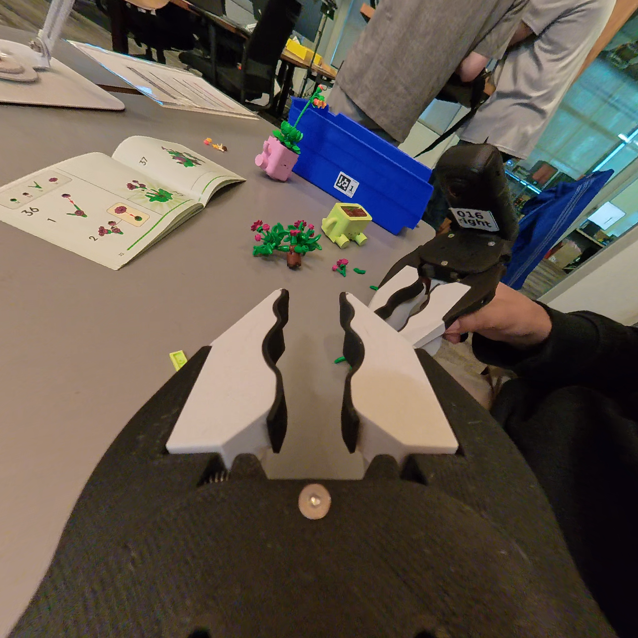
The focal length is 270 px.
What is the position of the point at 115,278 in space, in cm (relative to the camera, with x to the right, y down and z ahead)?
(-14.8, -2.9, 19.5)

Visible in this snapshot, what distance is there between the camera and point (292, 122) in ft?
1.515

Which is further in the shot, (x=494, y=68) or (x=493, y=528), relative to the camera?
(x=494, y=68)

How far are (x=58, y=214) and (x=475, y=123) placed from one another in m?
1.758

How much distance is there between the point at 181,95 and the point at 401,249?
53.1cm

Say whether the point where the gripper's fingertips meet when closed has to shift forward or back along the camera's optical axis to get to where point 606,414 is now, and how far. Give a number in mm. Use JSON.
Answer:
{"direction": "forward", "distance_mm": 74}

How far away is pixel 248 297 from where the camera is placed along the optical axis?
0.789 ft

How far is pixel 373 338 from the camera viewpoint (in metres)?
0.098

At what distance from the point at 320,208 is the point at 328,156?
0.103 m

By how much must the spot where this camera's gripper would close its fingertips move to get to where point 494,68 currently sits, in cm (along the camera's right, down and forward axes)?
(81.4, -114.6, 108.8)

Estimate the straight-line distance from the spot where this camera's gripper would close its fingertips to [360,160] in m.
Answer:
0.407

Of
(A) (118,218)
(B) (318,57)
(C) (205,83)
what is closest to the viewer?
(A) (118,218)

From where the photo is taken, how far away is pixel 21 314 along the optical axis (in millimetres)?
153

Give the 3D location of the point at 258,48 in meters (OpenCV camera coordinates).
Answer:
(-0.402, -1.784, 1.764)

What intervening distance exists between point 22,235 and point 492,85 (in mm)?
1826

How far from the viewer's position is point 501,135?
129.1 centimetres

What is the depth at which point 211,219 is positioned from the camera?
0.971ft

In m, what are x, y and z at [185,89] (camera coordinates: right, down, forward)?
(-0.283, -0.484, 0.566)

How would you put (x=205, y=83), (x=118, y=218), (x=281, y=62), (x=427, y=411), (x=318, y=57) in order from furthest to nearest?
(x=318, y=57), (x=281, y=62), (x=205, y=83), (x=118, y=218), (x=427, y=411)

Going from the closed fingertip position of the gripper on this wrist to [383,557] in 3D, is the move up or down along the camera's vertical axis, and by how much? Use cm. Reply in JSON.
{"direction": "down", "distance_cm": 5.3}

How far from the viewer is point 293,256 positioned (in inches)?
11.35

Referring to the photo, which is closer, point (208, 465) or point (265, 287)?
point (208, 465)

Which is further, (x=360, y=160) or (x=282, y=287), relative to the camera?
(x=360, y=160)

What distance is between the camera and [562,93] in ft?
3.924

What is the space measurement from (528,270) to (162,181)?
1.999 m

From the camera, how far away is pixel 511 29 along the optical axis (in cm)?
95.5

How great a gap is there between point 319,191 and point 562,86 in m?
1.465
